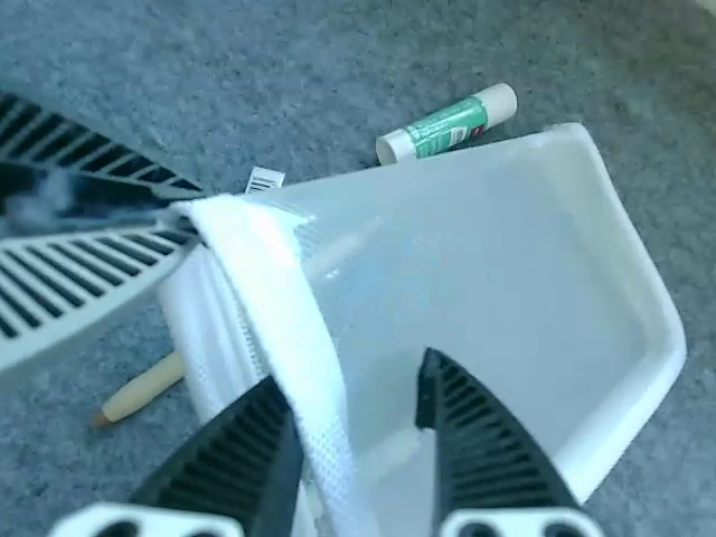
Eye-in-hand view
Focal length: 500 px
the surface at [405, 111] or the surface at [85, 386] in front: The surface at [85, 386]
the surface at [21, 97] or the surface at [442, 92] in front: The surface at [21, 97]
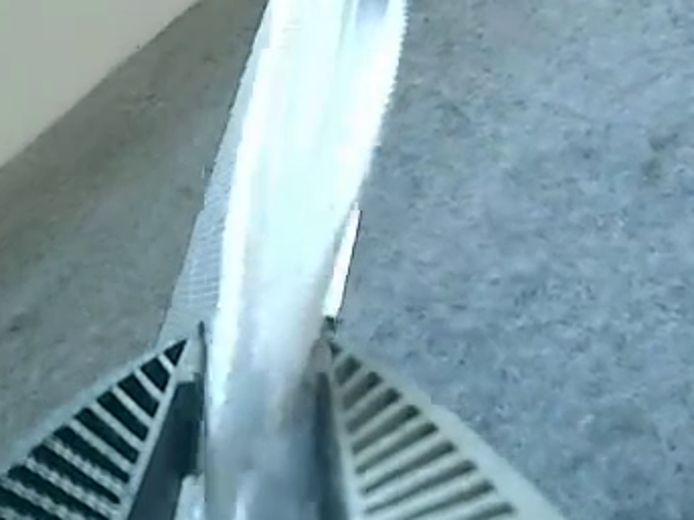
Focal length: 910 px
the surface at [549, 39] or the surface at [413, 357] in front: The surface at [413, 357]
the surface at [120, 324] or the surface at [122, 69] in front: The surface at [120, 324]
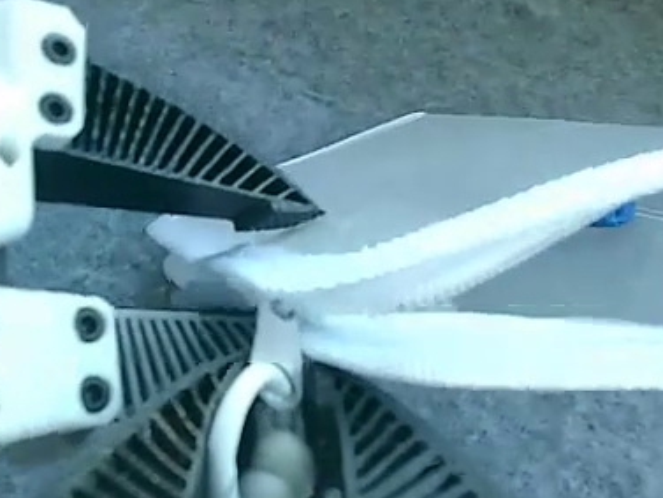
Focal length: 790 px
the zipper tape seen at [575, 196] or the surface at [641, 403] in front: The zipper tape seen at [575, 196]
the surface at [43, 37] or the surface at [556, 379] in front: The surface at [556, 379]
